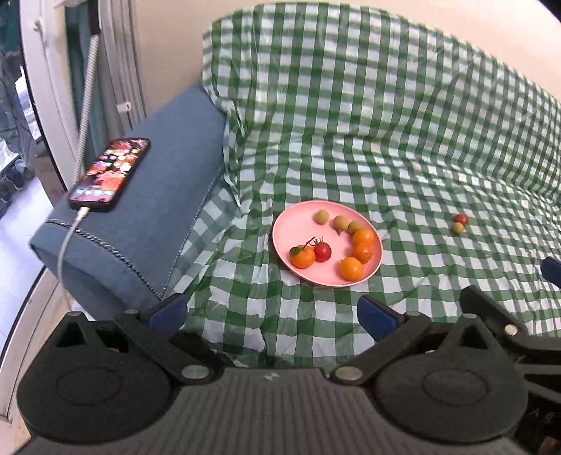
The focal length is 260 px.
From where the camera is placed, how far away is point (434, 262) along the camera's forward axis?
447mm

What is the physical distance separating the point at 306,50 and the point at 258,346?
713 millimetres

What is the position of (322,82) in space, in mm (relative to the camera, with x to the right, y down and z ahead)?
(133, -417, 623)

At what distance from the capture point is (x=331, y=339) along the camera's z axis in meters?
0.343

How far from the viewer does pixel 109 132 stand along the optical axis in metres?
0.722

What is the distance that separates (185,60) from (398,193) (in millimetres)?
893

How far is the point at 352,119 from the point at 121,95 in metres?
0.721

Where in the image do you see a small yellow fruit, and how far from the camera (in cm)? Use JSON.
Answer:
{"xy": [457, 228], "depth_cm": 50.2}

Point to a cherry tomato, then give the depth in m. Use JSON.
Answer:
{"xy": [323, 251], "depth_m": 0.424}

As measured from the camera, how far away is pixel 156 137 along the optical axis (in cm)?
39.9

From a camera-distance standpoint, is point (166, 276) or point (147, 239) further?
point (166, 276)

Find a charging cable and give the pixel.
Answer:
(62,252)

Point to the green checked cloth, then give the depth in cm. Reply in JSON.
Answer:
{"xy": [403, 147], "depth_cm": 71.3}

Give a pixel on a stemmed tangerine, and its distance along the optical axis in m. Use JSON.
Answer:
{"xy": [302, 258], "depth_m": 0.408}

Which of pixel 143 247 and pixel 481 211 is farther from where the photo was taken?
pixel 481 211

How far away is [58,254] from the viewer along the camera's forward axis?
22.0 centimetres

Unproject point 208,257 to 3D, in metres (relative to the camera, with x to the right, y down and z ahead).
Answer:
(-0.102, 0.037, 0.396)

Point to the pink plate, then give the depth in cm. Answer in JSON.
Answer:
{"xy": [295, 224], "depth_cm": 48.6}

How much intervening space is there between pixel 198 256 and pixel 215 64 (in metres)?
0.507

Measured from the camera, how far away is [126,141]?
14.14 inches

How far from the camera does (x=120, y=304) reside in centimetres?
25.9

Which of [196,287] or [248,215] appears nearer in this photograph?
[196,287]

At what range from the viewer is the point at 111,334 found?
0.078 meters
